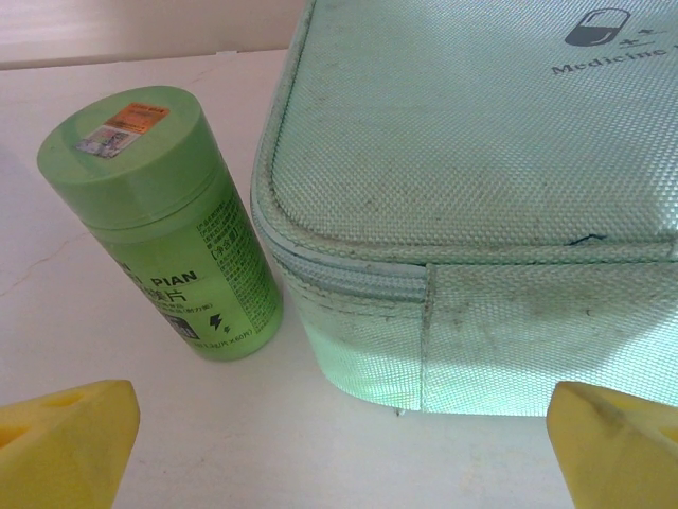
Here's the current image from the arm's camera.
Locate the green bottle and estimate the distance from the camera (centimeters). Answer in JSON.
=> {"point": [170, 223], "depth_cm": 12.2}
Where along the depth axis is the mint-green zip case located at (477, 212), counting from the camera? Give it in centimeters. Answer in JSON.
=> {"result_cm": 10.3}
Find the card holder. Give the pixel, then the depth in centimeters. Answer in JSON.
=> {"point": null, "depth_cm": null}
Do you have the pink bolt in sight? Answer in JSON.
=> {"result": false}
